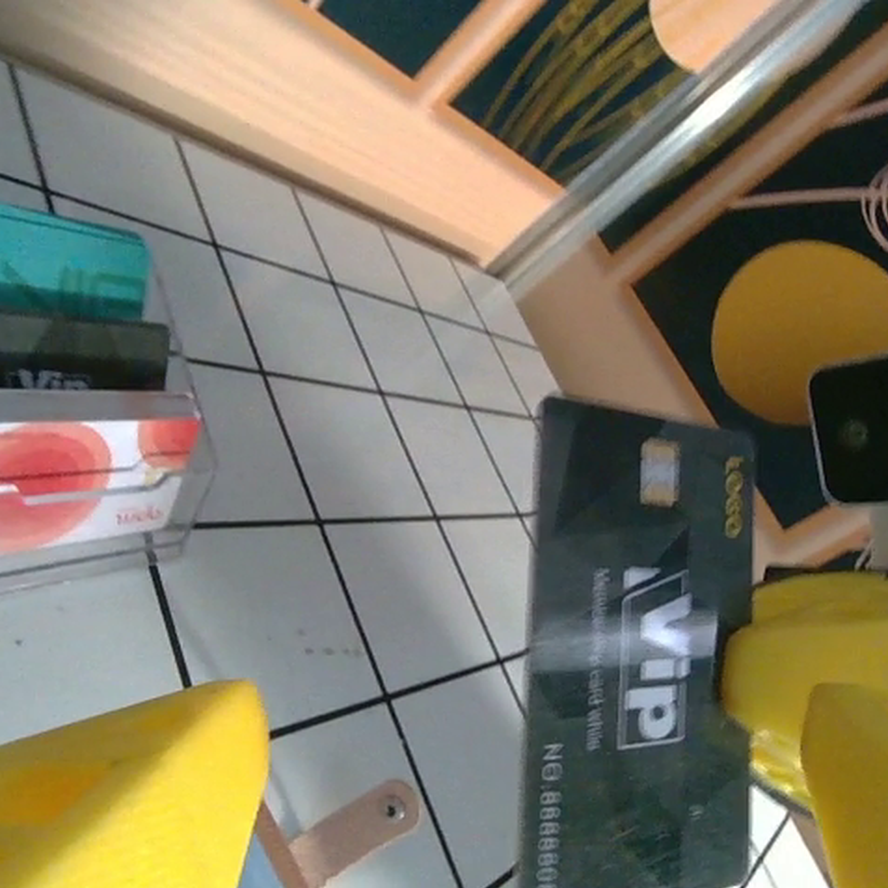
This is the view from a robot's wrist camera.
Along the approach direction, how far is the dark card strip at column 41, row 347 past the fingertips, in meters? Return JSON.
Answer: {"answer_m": 0.185}
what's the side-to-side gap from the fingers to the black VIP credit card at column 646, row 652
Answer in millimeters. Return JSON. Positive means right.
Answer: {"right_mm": 20}
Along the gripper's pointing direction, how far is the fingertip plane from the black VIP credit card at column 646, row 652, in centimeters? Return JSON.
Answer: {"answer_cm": 3.1}
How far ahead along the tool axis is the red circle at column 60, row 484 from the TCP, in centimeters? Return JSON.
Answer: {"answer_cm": 16.2}
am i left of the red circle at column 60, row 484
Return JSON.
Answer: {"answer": false}
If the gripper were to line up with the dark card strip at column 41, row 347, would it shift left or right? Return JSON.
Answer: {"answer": "left"}
